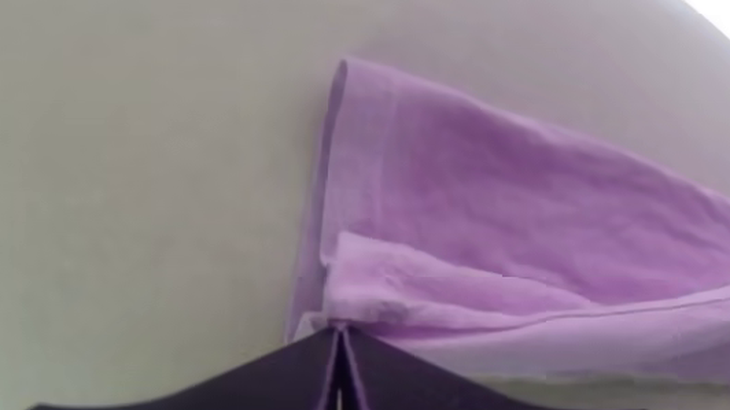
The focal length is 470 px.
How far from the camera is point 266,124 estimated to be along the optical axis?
19.9 centimetres

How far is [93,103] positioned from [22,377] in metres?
0.123

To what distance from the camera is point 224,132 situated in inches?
7.60

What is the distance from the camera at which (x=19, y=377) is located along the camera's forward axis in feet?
0.490

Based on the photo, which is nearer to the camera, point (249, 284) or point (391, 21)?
point (249, 284)

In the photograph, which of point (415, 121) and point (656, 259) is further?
point (656, 259)

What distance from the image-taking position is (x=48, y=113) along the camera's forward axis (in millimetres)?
170

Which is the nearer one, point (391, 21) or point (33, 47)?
point (33, 47)

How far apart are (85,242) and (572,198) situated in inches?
9.37

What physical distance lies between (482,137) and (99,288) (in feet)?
0.601

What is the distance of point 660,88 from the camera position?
0.958ft

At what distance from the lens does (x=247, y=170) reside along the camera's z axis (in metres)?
0.194

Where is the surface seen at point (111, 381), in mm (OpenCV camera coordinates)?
(-102, 72, 163)

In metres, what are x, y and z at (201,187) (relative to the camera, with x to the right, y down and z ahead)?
(-0.067, -0.008, 0.187)

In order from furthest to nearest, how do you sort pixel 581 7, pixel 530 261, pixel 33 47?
pixel 581 7 > pixel 530 261 > pixel 33 47

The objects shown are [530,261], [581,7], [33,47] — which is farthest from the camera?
[581,7]

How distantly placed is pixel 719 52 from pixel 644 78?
0.163 metres

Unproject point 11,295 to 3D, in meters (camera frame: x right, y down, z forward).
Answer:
(-0.146, 0.037, 0.154)

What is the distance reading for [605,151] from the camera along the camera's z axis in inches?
9.86

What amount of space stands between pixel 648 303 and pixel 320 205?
0.203 metres

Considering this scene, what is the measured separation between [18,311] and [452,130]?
0.208 m

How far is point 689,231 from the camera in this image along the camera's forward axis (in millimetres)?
274

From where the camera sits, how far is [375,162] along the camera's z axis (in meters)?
0.205
